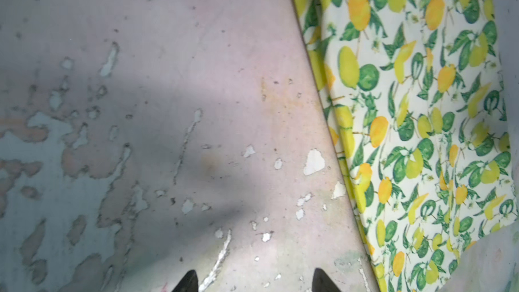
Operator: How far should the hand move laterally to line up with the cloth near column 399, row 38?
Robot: right: 11.0 cm
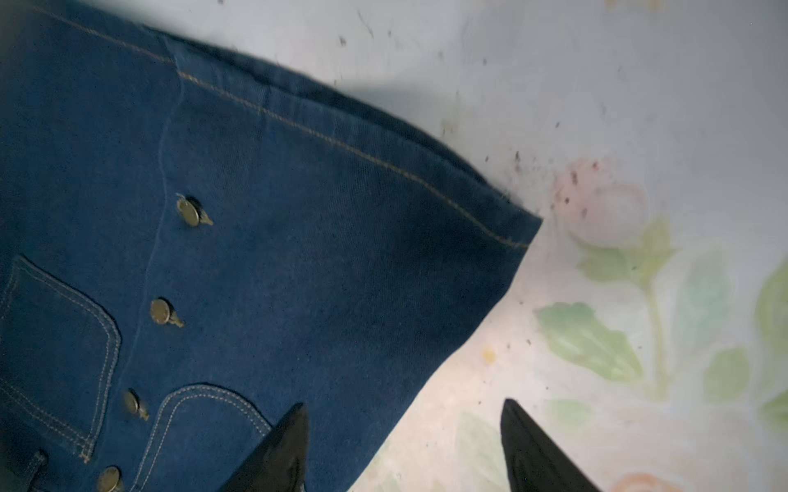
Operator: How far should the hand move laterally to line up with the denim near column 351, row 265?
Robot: left: 2.7 cm
